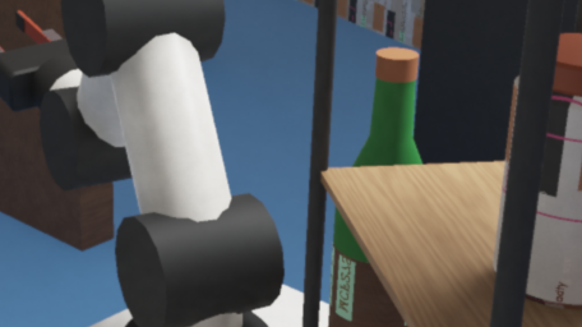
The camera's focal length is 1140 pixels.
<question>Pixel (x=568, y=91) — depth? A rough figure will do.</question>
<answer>It's 55cm away.</answer>
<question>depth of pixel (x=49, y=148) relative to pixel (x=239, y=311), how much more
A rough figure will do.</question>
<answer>Close to 17cm.</answer>
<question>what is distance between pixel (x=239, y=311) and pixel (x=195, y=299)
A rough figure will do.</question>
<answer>6cm</answer>
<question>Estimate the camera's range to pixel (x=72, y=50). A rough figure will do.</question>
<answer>Roughly 97cm from the viewpoint.</answer>
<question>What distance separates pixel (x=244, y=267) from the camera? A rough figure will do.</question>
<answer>91cm from the camera.</answer>
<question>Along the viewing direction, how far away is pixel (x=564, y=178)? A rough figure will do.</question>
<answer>Pixel (x=564, y=178) sits about 57cm away.</answer>
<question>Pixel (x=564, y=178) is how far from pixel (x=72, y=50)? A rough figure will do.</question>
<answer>roughly 52cm</answer>
